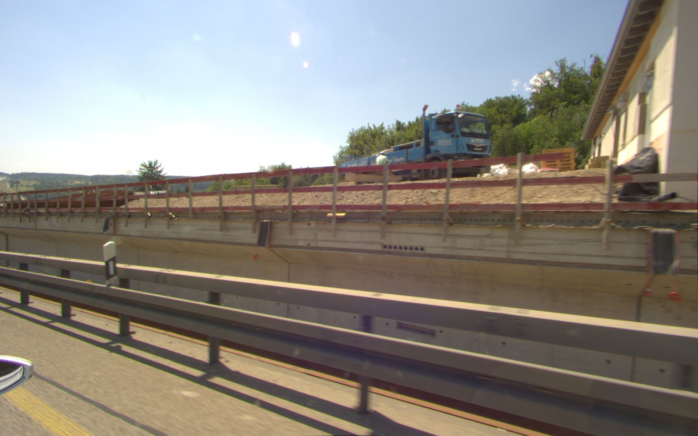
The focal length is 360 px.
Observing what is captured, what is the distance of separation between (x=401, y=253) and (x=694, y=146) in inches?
247

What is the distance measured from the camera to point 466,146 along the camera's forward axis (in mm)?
14494

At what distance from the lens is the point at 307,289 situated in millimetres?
12509

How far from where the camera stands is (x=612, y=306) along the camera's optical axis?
26.5ft

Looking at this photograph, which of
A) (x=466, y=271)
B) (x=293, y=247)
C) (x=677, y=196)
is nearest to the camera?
(x=677, y=196)

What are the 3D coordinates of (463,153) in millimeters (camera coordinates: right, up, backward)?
(4612, 2753, -14453)

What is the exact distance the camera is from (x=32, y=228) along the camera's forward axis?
75.7ft

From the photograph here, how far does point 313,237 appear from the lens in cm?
1093

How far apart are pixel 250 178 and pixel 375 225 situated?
4913 millimetres

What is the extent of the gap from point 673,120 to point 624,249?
2.63 meters

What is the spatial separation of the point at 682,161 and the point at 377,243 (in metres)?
6.63

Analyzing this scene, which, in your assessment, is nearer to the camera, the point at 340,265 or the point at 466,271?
the point at 466,271

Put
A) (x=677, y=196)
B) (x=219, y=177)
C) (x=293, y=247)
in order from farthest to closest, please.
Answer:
(x=219, y=177) → (x=293, y=247) → (x=677, y=196)

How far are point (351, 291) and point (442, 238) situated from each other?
12.8 ft

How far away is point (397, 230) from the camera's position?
31.3 feet

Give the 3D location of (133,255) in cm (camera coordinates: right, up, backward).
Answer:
(-1118, -155, -1852)

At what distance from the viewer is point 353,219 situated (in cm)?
1024

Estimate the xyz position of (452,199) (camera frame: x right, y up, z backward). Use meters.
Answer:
(2.94, 0.69, -10.16)

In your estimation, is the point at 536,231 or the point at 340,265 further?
the point at 340,265

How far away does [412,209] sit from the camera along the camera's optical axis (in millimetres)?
9191

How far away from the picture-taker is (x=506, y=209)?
806 centimetres

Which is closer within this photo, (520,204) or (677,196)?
(677,196)

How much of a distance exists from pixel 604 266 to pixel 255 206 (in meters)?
9.68
